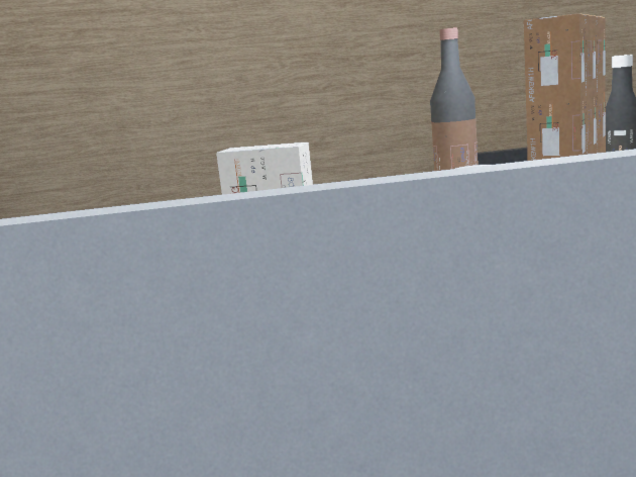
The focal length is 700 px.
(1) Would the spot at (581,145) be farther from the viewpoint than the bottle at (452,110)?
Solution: no
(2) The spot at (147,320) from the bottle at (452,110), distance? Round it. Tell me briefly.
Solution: About 93 cm, straight-line.
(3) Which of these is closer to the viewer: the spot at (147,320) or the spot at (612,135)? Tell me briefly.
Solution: The nearer one is the spot at (147,320).
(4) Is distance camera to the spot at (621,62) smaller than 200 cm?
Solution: yes
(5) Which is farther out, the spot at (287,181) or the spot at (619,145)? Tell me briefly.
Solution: The spot at (619,145), it's more distant.
